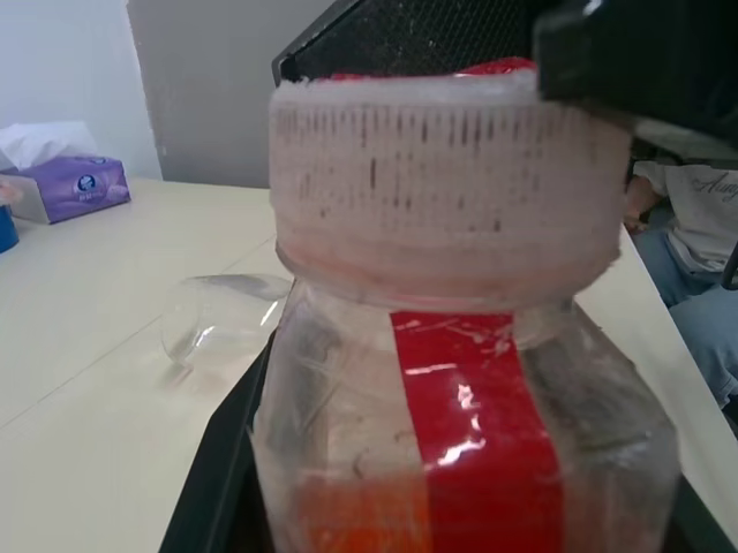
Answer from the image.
Need depth of the seated person seen at [692, 229] from the camera. Use centimetres.

Approximately 94.0 cm

For this image, determine the depth of the spot at pixel [474, 244]. Use centimetres.

Approximately 6.1 cm

Taking depth into account, what's the distance between the seated person seen at [692, 229] and the spot at pixel [451, 226] in centimetres?

Approximately 110.3 cm

the depth at the spot at pixel [1, 449] in centimetres?

Approximately 24.3 cm

Could you check if the spot at pixel [451, 226] is closer to the camera than 10 cm? (Y/N)

Y

What is the distance between the spot at pixel [653, 327] and the spot at pixel [132, 121], measured point to point in centimetres?

Approximately 81.9 cm

